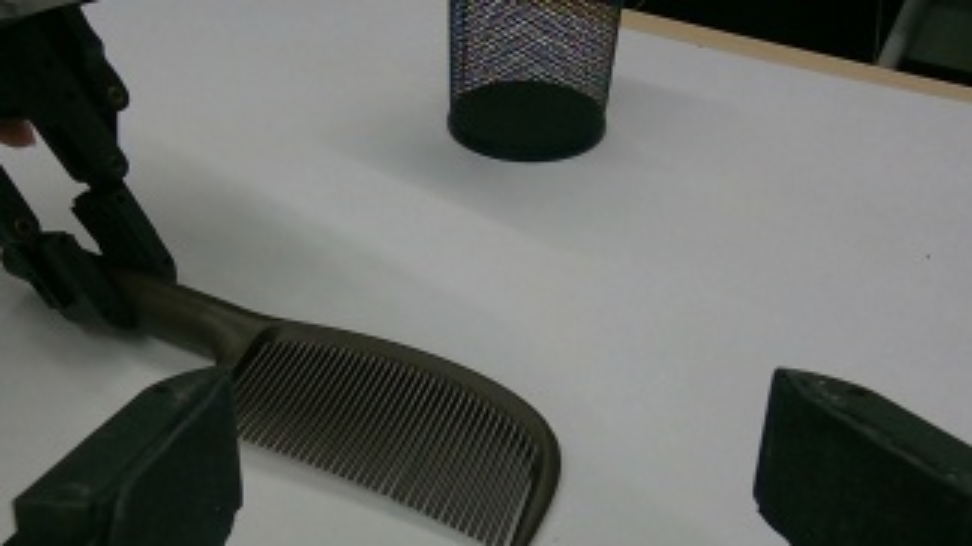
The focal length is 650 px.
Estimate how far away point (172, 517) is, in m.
0.07
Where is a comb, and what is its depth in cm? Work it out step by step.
Position in the image: (358, 406)
Endpoints: (298, 460), (353, 333)
Apparent size = sqrt((353 - 298)^2 + (460 - 333)^2) = 138 px
Real size: about 4.6 cm
Depth = focal length * real size / apparent size = 650 * 4.6 / 138 = 21.7 cm
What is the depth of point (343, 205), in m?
0.29
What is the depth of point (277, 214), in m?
0.29
